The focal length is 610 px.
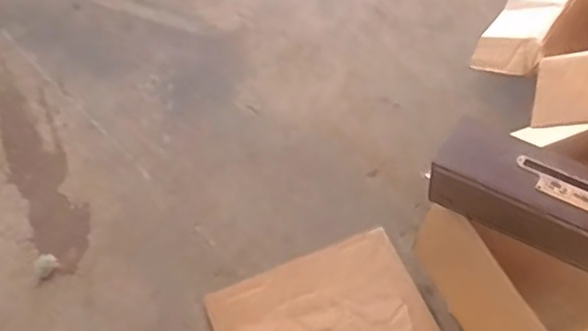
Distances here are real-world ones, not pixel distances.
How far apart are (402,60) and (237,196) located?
453 mm

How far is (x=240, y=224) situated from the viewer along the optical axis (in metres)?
1.038

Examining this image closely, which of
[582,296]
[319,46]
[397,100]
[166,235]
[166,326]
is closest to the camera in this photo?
[582,296]

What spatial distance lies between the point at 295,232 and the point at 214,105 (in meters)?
0.335

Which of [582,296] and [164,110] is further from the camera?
[164,110]

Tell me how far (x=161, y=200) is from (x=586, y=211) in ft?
2.242

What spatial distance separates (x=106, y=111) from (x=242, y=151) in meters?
0.285

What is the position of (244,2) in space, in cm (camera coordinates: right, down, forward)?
(-10.3, -35.9, 141.0)

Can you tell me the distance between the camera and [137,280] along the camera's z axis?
99.5cm

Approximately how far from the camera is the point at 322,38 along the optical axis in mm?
1322

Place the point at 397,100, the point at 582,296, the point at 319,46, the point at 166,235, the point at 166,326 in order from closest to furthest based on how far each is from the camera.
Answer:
the point at 582,296
the point at 166,326
the point at 166,235
the point at 397,100
the point at 319,46

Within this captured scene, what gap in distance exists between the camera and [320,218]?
3.356 ft

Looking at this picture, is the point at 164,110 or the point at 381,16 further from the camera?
the point at 381,16

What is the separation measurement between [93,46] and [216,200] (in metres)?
0.512

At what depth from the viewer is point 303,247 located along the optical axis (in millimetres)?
992

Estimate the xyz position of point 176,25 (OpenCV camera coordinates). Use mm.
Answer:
(-246, -301, 1395)

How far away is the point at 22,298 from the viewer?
100.3 centimetres

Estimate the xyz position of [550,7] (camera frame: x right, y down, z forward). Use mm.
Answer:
(509, -314, 1170)

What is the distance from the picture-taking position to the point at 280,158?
112.0 cm

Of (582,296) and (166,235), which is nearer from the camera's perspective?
(582,296)

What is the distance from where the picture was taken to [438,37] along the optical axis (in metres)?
1.272

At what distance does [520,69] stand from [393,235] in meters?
0.416

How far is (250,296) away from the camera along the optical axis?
94.2cm
